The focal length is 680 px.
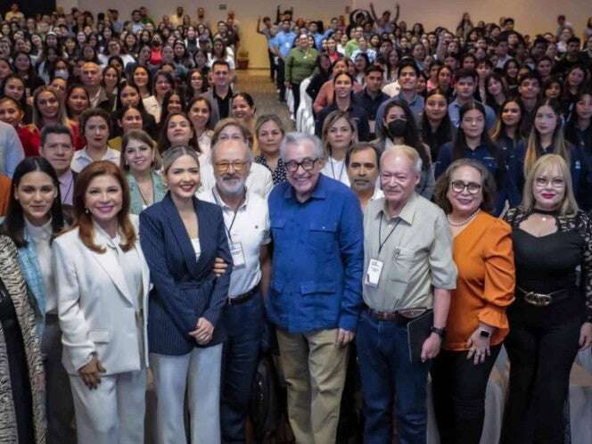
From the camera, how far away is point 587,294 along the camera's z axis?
3176mm

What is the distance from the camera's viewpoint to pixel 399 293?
9.68 feet

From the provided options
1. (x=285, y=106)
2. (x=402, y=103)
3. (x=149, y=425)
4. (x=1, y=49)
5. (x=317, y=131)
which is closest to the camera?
(x=149, y=425)

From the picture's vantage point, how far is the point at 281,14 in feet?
70.7

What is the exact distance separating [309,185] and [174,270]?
0.72 m

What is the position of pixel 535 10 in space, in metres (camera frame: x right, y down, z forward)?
(7.37, -6.52, 21.02)

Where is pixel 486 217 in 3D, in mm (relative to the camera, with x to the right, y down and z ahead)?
(862, -22, 3088)

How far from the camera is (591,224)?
315 cm

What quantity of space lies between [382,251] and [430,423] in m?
0.95

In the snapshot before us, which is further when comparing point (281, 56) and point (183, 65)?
point (281, 56)

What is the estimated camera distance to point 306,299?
10.3ft

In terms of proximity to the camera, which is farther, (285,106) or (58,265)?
(285,106)

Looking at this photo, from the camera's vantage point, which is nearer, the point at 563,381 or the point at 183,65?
the point at 563,381

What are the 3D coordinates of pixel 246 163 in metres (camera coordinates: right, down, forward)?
(-0.24, -0.28, 3.27)

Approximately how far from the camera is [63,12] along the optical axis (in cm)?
2041

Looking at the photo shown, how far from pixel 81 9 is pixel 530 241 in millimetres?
21090

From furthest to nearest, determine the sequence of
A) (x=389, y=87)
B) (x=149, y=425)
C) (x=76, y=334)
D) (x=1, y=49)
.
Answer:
(x=1, y=49) → (x=389, y=87) → (x=149, y=425) → (x=76, y=334)

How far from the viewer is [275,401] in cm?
350

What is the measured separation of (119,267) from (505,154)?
139 inches

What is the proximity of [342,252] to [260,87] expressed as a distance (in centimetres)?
1436

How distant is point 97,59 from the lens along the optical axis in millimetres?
11914

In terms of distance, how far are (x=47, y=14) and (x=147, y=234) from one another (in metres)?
19.4

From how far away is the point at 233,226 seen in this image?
3.22m
